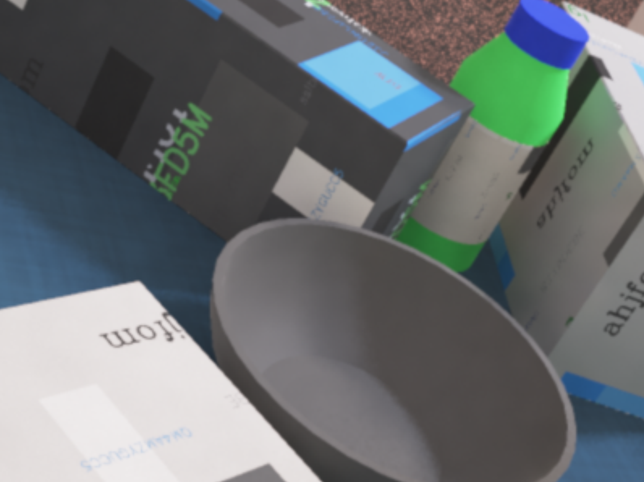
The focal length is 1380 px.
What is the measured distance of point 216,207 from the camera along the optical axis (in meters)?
0.494

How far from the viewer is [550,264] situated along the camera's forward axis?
52.9 centimetres

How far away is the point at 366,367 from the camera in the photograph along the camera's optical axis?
18.25 inches

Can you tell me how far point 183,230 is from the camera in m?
0.491

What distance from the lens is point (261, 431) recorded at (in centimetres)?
36.0

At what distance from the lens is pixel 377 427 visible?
1.449 feet

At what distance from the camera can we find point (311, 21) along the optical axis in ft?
1.636

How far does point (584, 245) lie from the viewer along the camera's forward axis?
20.00 inches

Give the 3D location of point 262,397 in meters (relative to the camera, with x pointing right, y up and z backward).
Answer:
(-0.016, -0.042, -0.374)

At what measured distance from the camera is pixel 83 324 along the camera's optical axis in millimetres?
363

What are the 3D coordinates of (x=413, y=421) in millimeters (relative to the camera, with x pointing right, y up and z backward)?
(30, -59, -453)

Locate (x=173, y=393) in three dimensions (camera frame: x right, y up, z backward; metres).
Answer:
(-0.038, -0.039, -0.356)
